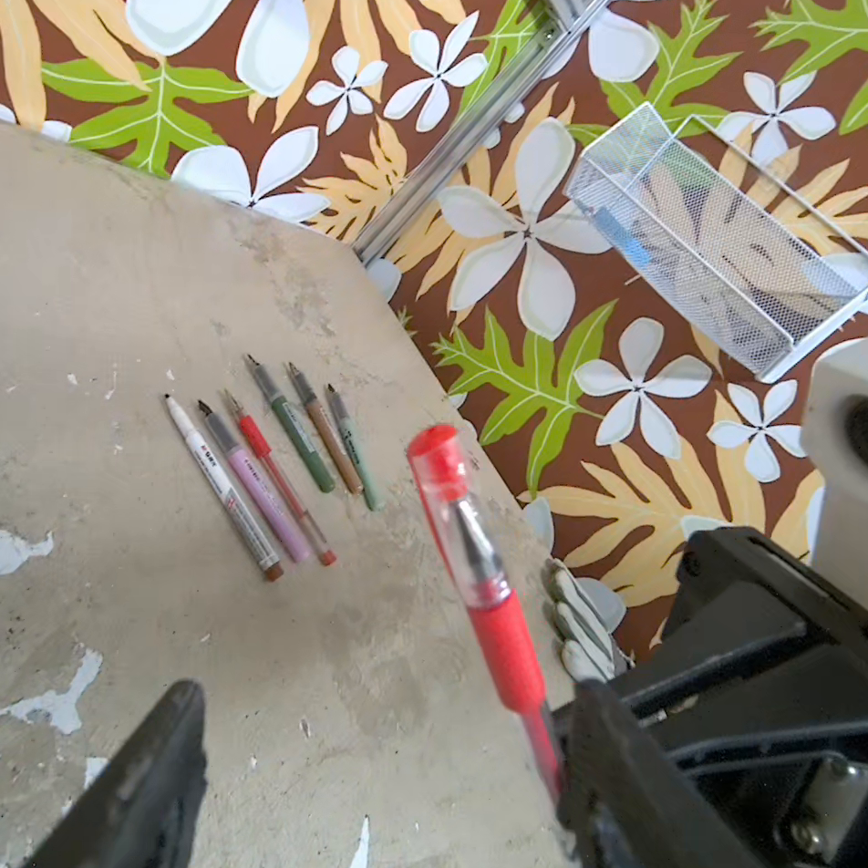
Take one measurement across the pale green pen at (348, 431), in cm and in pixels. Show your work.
Real size ~ 11.4 cm
Edge pixels: (332, 385), (376, 510)
Apparent size = sqrt((376 - 332)**2 + (510 - 385)**2) = 133 px
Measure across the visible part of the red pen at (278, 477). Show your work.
Real size ~ 14.1 cm
Edge pixels: (224, 389), (331, 563)
Apparent size = sqrt((331 - 224)**2 + (563 - 389)**2) = 204 px
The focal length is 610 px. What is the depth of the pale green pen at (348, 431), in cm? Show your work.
Depth = focal length * real size / apparent size = 610 * 11.4 / 133 = 52.3 cm
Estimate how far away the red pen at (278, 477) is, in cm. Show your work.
Depth = focal length * real size / apparent size = 610 * 14.1 / 204 = 42.2 cm
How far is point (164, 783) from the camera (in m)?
0.074
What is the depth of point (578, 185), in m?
0.647
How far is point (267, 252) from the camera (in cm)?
64.6
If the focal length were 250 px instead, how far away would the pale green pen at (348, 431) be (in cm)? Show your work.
Depth = focal length * real size / apparent size = 250 * 11.4 / 133 = 21.4 cm
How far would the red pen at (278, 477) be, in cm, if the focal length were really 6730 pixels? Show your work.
Depth = focal length * real size / apparent size = 6730 * 14.1 / 204 = 465.2 cm
